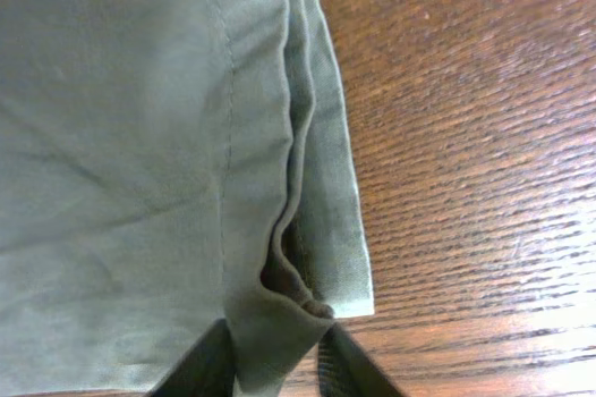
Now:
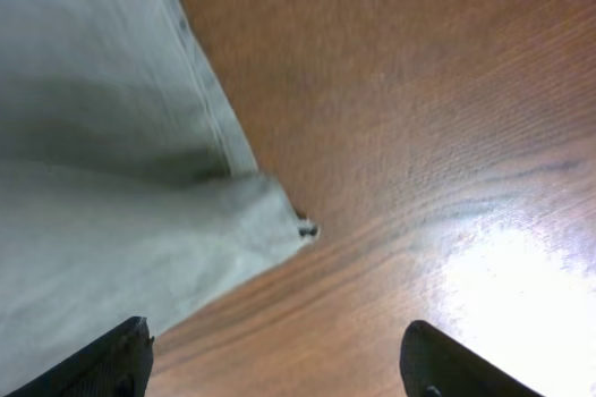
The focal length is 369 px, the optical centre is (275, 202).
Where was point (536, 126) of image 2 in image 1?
out of view
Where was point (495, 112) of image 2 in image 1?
out of view
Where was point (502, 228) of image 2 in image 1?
out of view
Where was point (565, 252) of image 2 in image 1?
out of view
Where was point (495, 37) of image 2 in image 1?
out of view
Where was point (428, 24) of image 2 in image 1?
out of view
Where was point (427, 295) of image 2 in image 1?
out of view
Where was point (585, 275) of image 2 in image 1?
out of view
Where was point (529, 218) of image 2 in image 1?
out of view
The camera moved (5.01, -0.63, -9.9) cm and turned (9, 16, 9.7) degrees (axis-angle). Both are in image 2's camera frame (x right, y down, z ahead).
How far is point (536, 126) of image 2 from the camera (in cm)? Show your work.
Same point in image 1: out of view, so can't triangulate
Depth by eye ≈ 19.6 cm
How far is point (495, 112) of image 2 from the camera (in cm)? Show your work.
Same point in image 1: out of view, so can't triangulate
Depth by eye ≈ 19.4 cm
